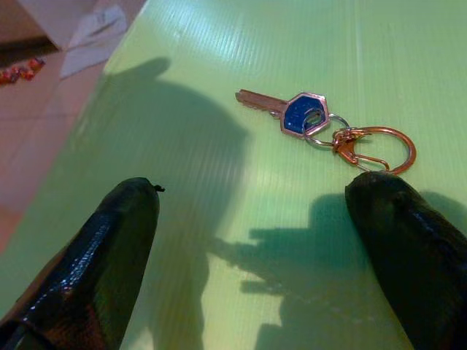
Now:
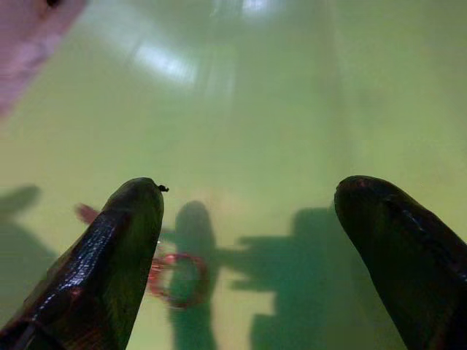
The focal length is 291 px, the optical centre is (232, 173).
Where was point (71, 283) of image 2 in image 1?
on the gripper
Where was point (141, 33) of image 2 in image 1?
out of view
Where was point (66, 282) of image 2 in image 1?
on the gripper
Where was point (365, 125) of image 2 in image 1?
out of view
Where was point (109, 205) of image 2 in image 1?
on the gripper
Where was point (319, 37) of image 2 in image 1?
out of view
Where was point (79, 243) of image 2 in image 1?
on the gripper
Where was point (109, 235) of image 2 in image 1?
on the gripper
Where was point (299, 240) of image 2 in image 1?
moved
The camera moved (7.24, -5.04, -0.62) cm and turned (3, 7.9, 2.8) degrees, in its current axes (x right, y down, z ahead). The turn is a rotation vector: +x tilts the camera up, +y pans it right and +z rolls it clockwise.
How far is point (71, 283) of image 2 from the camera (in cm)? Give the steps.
In image 1: it moves with the camera, so can't triangulate
Depth by eye ≈ 5.7 cm
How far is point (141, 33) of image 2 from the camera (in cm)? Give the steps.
In image 1: out of view, so can't triangulate
Depth by eye ≈ 24.9 cm
